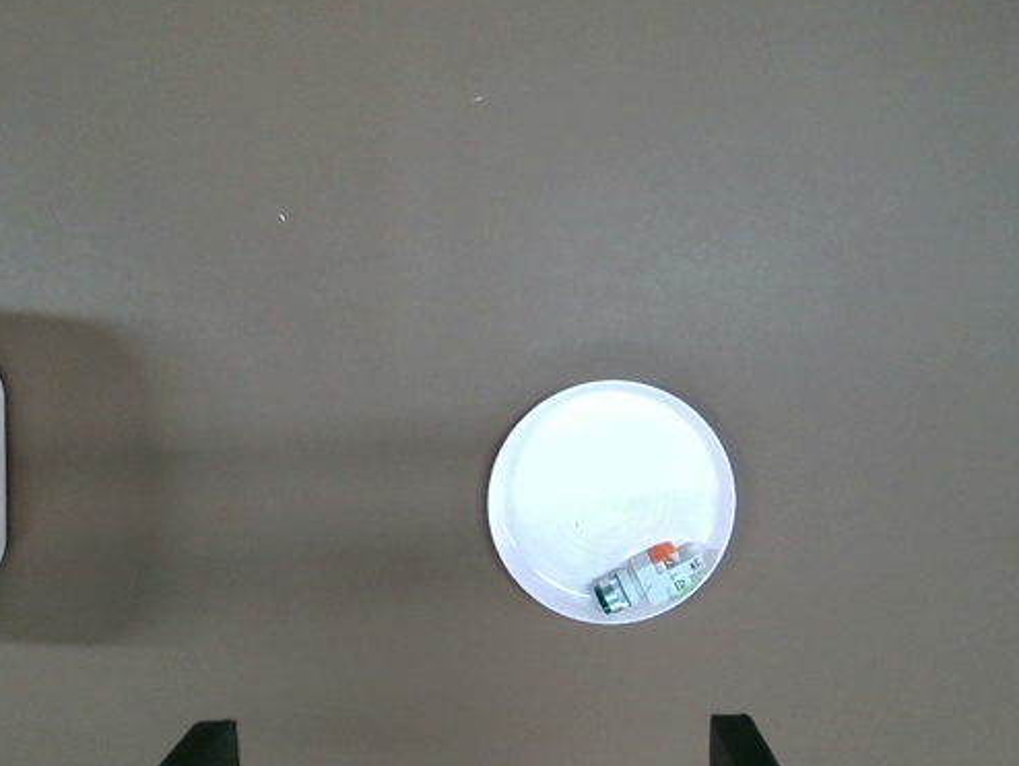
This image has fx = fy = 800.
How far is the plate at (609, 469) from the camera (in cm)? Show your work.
Physical size ≈ 18.4 cm
Edge pixels: (489, 501), (735, 501)
Size in the image = 735 - 489 = 246 px
Depth = focal length × physical size / size in the image = 800 × 18.4 / 246 = 59.8 cm
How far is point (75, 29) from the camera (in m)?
0.573
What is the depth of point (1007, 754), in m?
0.635
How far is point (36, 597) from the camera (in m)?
0.624
